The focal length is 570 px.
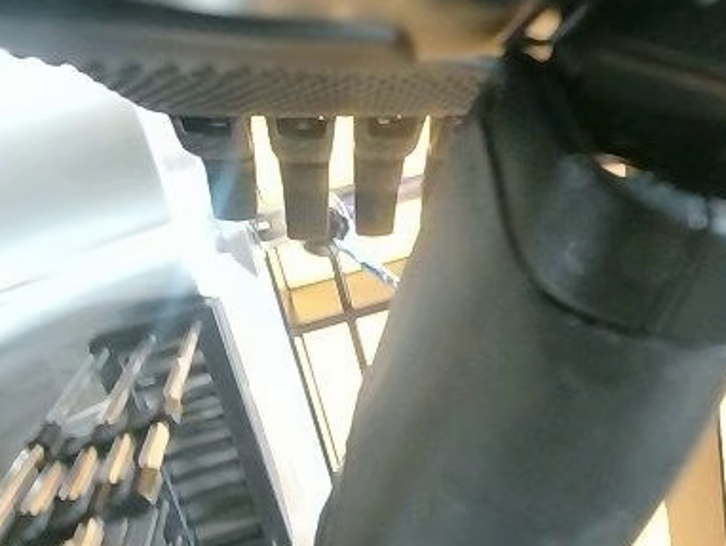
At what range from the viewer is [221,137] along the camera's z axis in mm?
118

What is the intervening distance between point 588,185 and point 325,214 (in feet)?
0.341

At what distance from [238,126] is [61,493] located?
186 millimetres

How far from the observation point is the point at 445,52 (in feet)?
0.198

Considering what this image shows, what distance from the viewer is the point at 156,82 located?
2.91 inches

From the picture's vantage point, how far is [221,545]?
0.452m

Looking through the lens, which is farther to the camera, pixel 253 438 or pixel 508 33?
pixel 253 438

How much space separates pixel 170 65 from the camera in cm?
6.7

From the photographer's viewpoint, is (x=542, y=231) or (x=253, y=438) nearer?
(x=542, y=231)

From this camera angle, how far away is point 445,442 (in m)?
0.064

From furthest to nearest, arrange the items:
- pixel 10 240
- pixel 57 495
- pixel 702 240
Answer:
pixel 10 240 → pixel 57 495 → pixel 702 240

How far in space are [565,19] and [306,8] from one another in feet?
0.080

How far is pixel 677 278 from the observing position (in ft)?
0.158

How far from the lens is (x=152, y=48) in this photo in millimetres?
62

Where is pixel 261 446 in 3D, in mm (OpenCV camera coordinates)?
(-81, 140, 465)

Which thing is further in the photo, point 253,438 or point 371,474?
point 253,438

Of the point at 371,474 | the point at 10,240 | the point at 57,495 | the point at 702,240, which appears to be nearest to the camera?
the point at 702,240

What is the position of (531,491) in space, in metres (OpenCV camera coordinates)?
(0.018, 0.024, 0.062)

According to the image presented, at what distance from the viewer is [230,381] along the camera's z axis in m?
0.441

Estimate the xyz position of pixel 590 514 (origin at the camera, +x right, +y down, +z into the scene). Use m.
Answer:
(0.025, 0.026, 0.062)

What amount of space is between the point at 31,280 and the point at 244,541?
0.257 metres

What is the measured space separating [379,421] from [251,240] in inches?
15.16
